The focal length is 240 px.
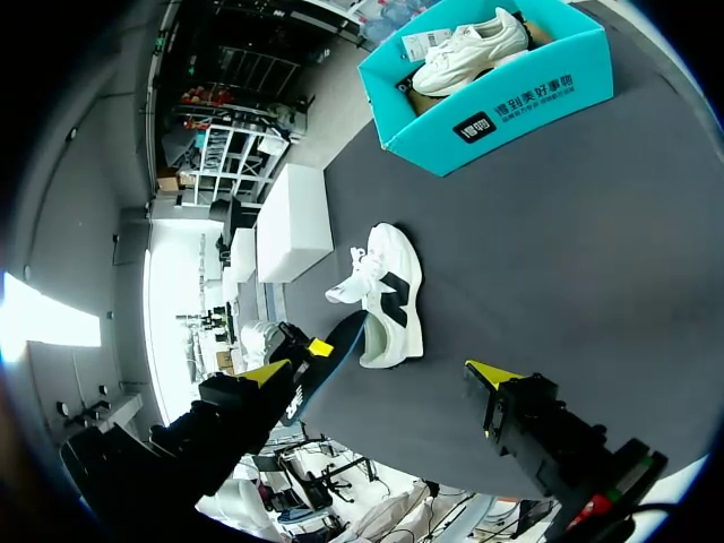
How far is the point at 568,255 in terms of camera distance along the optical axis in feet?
0.85

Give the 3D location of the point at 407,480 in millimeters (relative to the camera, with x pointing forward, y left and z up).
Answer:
(1443, -240, -1686)

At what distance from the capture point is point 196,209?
3685 mm

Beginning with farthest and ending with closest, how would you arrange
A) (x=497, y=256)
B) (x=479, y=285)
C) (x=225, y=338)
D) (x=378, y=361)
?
(x=225, y=338) > (x=378, y=361) > (x=479, y=285) > (x=497, y=256)

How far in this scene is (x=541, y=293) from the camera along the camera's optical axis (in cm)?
29.4

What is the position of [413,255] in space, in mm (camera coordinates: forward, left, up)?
(463, -68, 46)

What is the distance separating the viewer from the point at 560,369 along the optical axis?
0.26m

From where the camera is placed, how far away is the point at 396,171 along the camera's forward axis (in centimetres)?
50.8

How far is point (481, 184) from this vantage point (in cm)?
36.2

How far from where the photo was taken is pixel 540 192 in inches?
11.25

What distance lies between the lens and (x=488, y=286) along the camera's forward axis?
1.185 ft

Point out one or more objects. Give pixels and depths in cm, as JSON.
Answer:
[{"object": "shoe", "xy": [390, 295], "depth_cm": 43.4}]

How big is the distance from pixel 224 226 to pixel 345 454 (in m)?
4.07

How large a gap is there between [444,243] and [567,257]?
0.734 ft

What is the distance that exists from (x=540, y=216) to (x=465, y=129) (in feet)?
0.56

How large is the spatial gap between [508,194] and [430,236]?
17.2 centimetres

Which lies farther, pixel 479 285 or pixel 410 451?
pixel 410 451

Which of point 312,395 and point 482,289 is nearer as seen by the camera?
point 312,395
